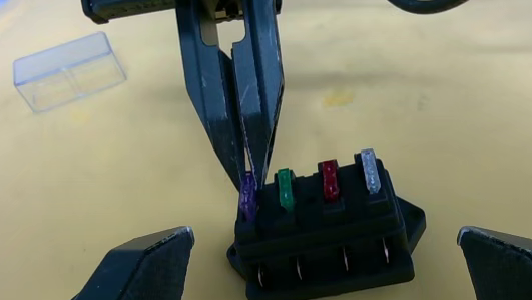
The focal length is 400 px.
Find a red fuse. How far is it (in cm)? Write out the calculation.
Location: (330, 166)
Edge pixels: (329, 161), (332, 202)
Size in the image = √((332 - 329)² + (202 - 161)²) = 41 px
True size ≈ 1.6 cm
Depth = focal length × true size / size in the image = 400 × 1.6 / 41 = 15.6 cm
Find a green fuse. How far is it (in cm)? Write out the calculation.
Location: (285, 184)
Edge pixels: (283, 168), (287, 210)
Size in the image = √((287 - 283)² + (210 - 168)²) = 42 px
True size ≈ 1.6 cm
Depth = focal length × true size / size in the image = 400 × 1.6 / 42 = 15.2 cm
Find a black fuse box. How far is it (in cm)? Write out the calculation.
Location: (323, 248)
Edge pixels: (314, 173), (337, 294)
Size in the image = √((337 - 314)² + (294 - 173)²) = 123 px
True size ≈ 4.6 cm
Depth = focal length × true size / size in the image = 400 × 4.6 / 123 = 15.0 cm
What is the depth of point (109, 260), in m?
0.076
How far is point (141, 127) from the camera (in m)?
0.235
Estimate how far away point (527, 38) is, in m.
0.237
